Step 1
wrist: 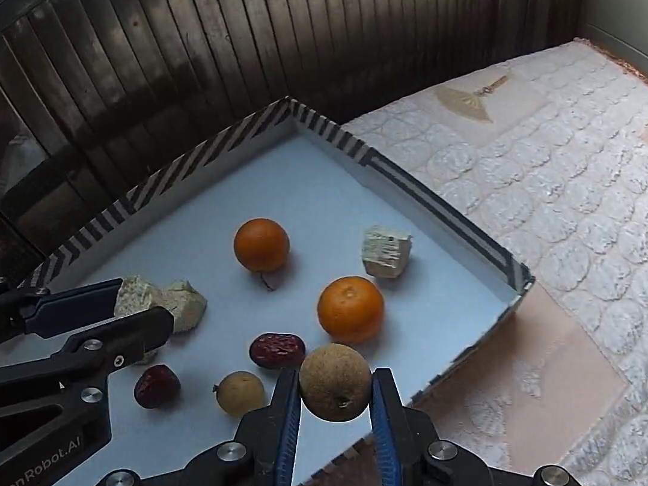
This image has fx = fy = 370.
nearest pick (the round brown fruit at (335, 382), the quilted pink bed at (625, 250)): the round brown fruit
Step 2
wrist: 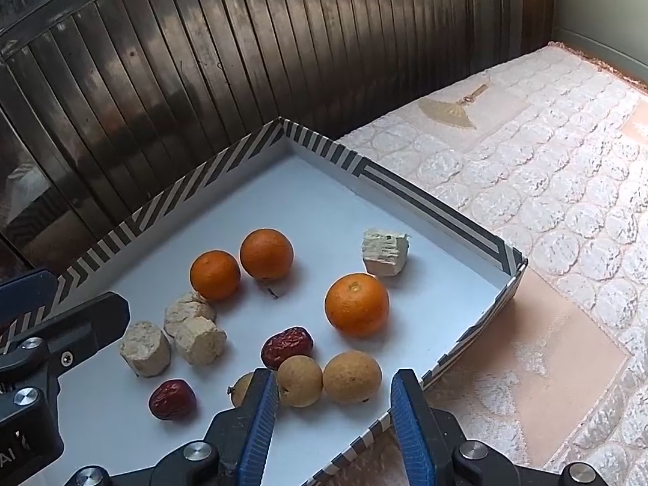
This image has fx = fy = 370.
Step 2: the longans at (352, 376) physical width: 1 inch
